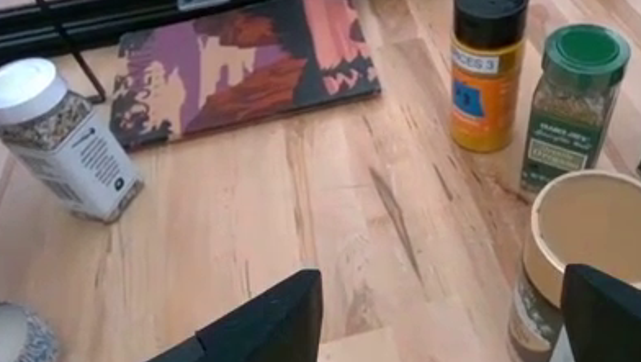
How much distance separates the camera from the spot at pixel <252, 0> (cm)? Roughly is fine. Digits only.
53
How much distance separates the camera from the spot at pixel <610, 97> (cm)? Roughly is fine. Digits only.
27
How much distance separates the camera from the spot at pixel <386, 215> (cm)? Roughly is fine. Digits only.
35
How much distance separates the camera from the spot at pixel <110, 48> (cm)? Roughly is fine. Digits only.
54
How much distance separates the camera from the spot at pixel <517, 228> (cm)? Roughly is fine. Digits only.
32
